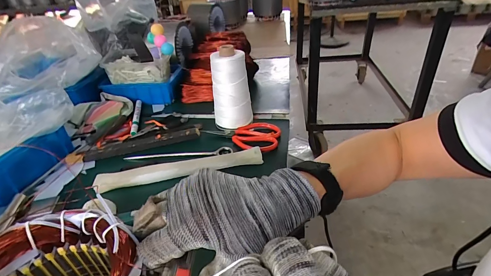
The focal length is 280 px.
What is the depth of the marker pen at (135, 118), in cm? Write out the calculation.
Edge pixels: (139, 99), (133, 135)
Real size parallel to the image plane ~ 8.8 cm
Apparent size = sqrt((139 - 133)**2 + (135 - 99)**2) = 36 px
Distance = focal length * real size / apparent size = 280 * 8.8 / 36 = 68.4 cm
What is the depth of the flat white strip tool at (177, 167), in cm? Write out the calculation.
Edge pixels: (92, 184), (261, 155)
Real size parallel to the image plane ~ 31.2 cm
Apparent size = sqrt((261 - 92)**2 + (184 - 155)**2) = 171 px
Distance = focal length * real size / apparent size = 280 * 31.2 / 171 = 51.1 cm
